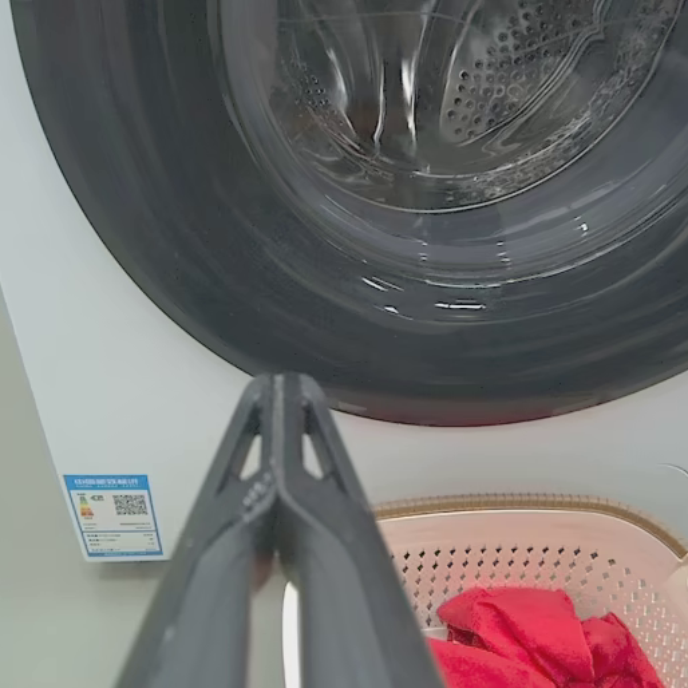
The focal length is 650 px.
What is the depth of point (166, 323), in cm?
43.1
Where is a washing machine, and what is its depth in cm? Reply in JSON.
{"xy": [458, 135], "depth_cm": 41.1}
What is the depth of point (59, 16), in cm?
29.6
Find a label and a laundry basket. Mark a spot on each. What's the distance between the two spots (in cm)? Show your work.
Label: pixel (106, 497), depth: about 54.3 cm
Laundry basket: pixel (570, 544), depth: about 50.7 cm
Offset in the image plane: about 37.3 cm
Depth offset = 54.3 - 50.7 = 3.6 cm
Distance = sqrt(offset in the image plane^2 + depth offset^2) = sqrt(37.3^2 + 3.6^2) = 37.5 cm
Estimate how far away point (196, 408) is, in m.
0.481
